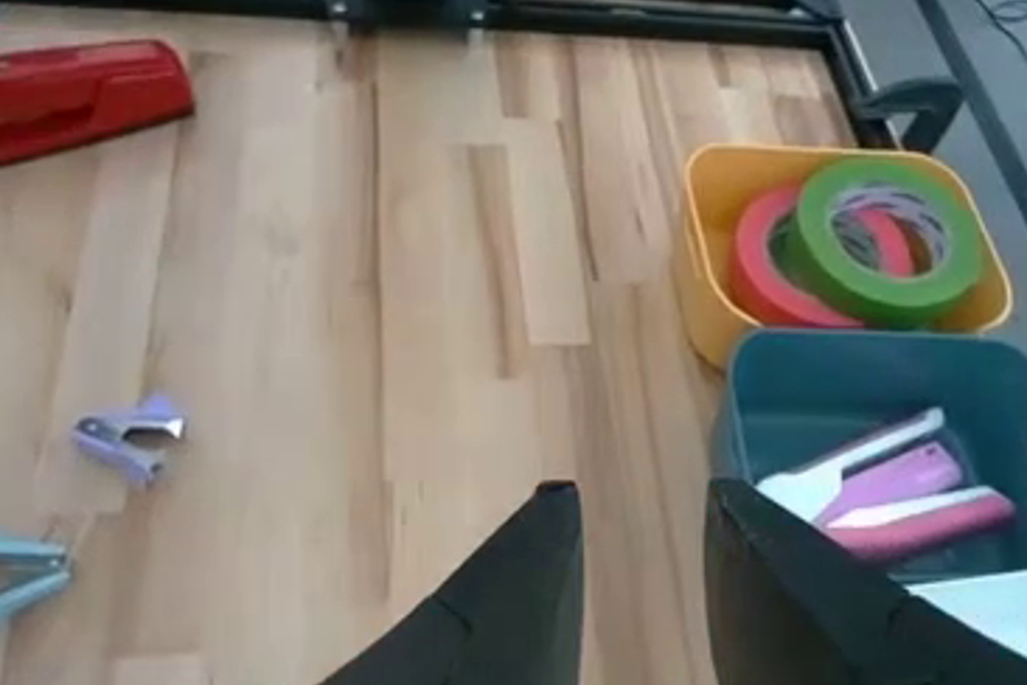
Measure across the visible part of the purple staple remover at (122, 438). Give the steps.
True span ≈ 4.4 cm
Edges: (107, 463), (149, 397)
Span in pixels = √((149 - 107)² + (463 - 397)²) = 78 px
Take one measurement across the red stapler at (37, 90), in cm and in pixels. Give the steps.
True span ≈ 6.2 cm
Edges: (29, 51), (51, 149)
Span in pixels = √((51 - 29)² + (149 - 51)²) = 100 px
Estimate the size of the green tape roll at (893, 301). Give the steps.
True span ≈ 12.0 cm
Edges: (799, 204), (976, 283)
Span in pixels = √((976 - 799)² + (283 - 204)²) = 194 px
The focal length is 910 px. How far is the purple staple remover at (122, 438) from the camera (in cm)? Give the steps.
Depth = focal length · true span / span in pixels = 910 · 4.4 / 78 = 51.3 cm
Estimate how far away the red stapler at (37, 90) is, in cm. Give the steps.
Depth = focal length · true span / span in pixels = 910 · 6.2 / 100 = 56.4 cm
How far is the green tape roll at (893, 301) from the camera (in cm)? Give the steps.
Depth = focal length · true span / span in pixels = 910 · 12.0 / 194 = 56.3 cm
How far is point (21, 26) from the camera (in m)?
0.662
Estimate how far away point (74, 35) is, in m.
0.667
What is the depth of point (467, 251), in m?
0.621
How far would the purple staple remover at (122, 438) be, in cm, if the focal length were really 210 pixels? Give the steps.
Depth = focal length · true span / span in pixels = 210 · 4.4 / 78 = 11.8 cm
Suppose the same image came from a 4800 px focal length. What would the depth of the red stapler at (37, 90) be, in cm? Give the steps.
Depth = focal length · true span / span in pixels = 4800 · 6.2 / 100 = 297.6 cm
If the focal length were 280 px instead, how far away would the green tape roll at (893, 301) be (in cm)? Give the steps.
Depth = focal length · true span / span in pixels = 280 · 12.0 / 194 = 17.3 cm
